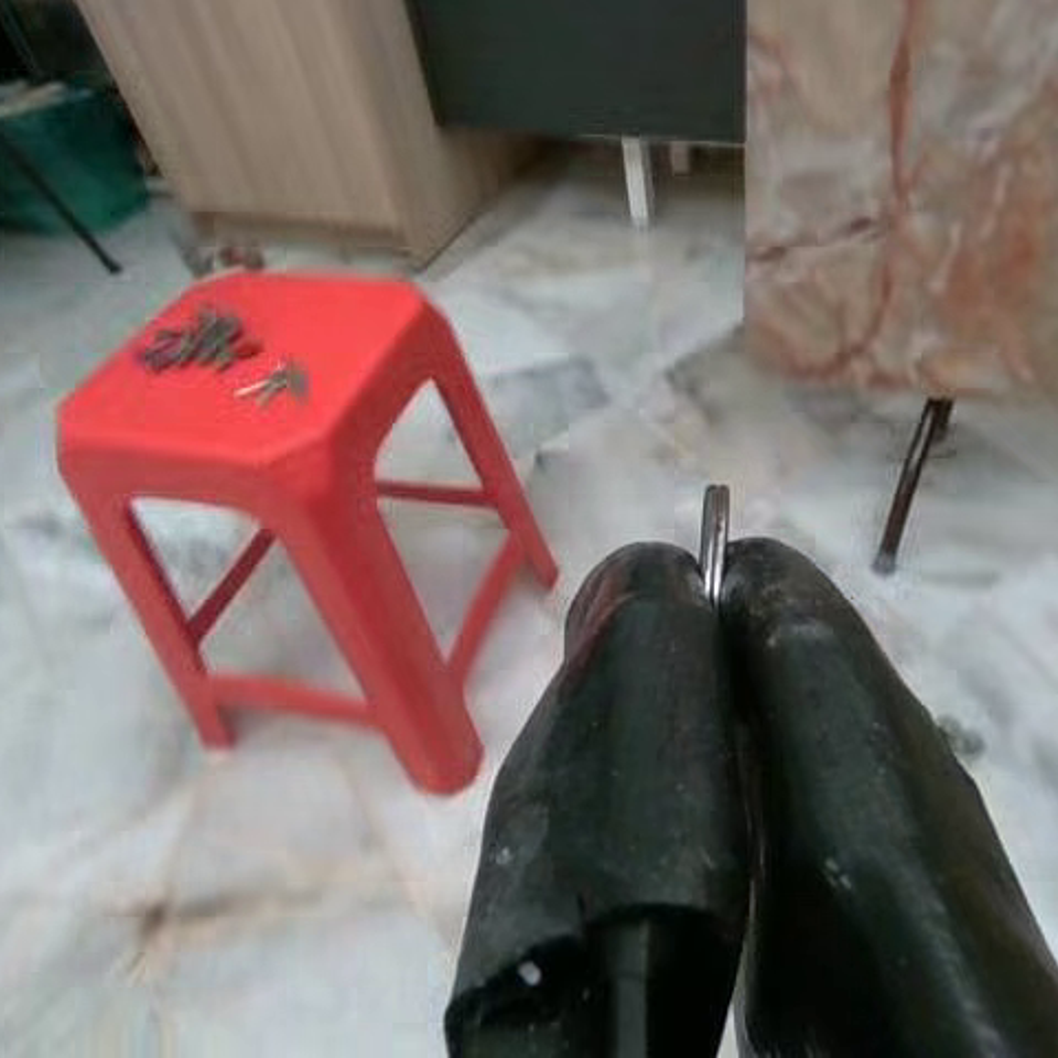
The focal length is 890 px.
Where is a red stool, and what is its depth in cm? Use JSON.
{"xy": [250, 461], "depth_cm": 66.5}
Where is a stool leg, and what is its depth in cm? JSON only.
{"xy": [122, 541], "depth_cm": 77.6}
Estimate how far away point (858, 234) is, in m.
0.85
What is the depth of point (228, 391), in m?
0.73
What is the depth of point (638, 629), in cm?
7.0
